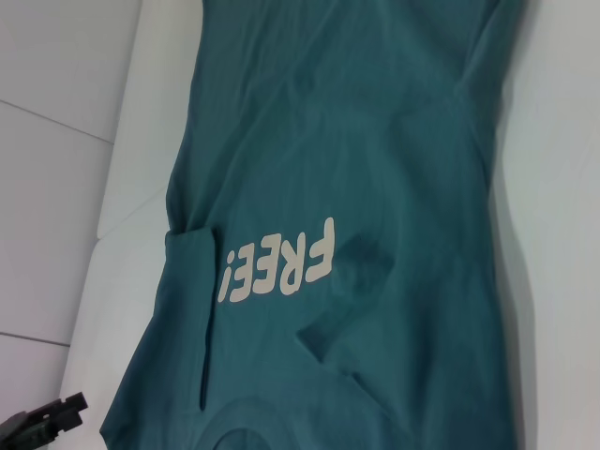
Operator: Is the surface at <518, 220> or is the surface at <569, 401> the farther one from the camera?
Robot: surface at <518, 220>
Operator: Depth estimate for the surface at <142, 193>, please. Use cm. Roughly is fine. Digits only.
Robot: 89
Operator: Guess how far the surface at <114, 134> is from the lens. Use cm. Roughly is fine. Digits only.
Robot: 118
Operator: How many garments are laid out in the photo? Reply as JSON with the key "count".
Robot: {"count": 1}
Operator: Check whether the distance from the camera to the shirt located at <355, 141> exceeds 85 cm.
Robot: no
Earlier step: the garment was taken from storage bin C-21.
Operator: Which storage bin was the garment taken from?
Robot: Bin C-21
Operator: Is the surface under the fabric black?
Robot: No, the surface is white.
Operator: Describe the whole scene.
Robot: A teal shirt with pale printed lettering is spread out, somewhat wrinkled, on a white surface. The shirt appears upside down from this view, with its neckline near the bottom of the photo. Pale panels or tiles are visible on the left, and a dark piece, likely part of the gripper, pokes in at the lower left corner.
